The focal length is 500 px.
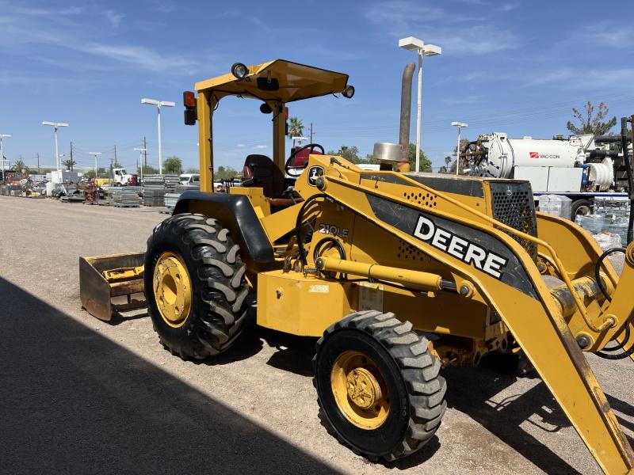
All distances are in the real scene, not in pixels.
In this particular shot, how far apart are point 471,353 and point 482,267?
86 centimetres

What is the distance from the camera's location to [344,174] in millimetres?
4031

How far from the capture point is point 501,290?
2947mm

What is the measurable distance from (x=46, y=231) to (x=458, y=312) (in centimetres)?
1438

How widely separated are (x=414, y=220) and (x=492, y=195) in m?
0.57

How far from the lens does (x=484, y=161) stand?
19.1 metres

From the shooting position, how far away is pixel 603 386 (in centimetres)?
448

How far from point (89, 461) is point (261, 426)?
113cm

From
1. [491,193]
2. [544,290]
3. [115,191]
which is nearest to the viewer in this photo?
[544,290]

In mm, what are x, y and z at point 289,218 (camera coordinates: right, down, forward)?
(-248, -169, 4543)

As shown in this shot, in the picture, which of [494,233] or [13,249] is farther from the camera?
[13,249]

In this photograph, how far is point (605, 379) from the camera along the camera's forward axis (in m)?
4.64

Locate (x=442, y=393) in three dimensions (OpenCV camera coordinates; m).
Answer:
(0.76, 0.95, 3.04)

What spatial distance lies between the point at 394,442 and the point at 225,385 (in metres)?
1.76

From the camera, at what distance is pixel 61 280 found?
8109 mm

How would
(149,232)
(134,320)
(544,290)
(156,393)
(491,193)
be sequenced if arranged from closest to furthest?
(544,290)
(491,193)
(156,393)
(134,320)
(149,232)

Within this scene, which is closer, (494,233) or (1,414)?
(494,233)

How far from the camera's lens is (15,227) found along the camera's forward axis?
15.8 m

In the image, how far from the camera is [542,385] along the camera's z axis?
14.9 feet

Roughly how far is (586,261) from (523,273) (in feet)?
5.57

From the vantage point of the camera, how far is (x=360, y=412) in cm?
341

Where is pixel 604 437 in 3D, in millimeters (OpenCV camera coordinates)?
(1493, 1040, 2605)

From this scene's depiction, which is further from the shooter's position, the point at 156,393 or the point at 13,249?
the point at 13,249
